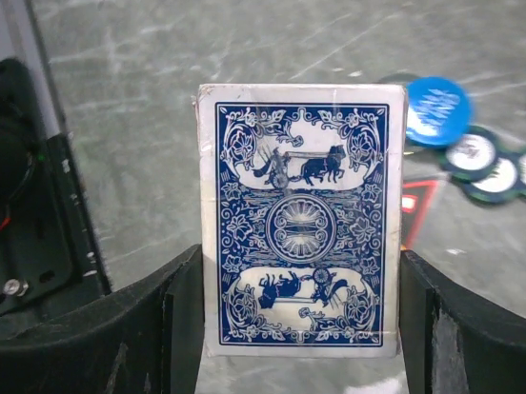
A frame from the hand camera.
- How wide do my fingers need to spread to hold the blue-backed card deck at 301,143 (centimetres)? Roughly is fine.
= 6
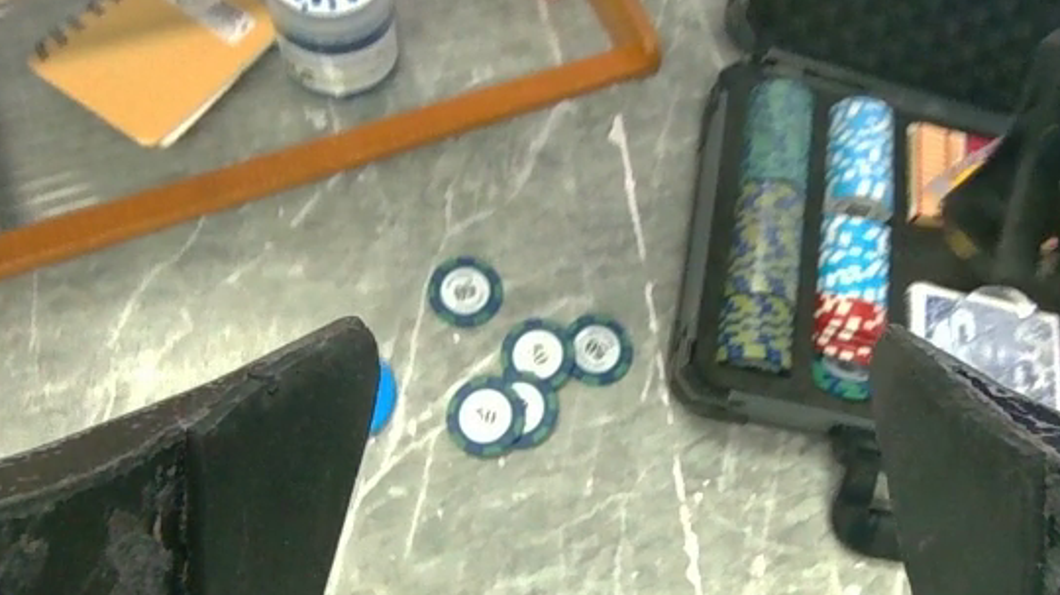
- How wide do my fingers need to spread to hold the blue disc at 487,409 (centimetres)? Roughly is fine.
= 4
